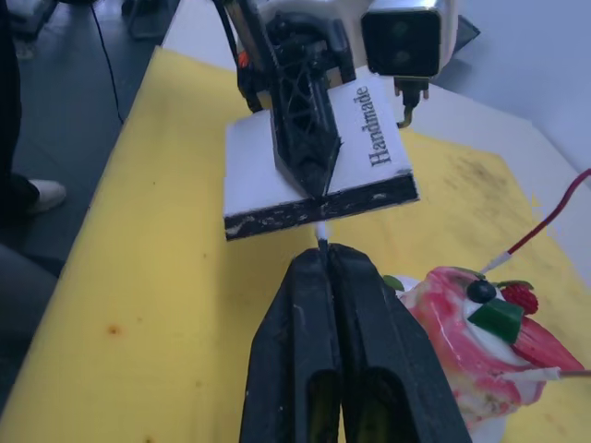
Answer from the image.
Along the camera's viewing axis, pixel [324, 210] is 158 millimeters out.
The actual distance between pixel [184, 430] and pixel [317, 173] is close to 141 millimeters.
Of pixel [135, 142] and pixel [359, 78], the one nearer the lens is pixel [359, 78].
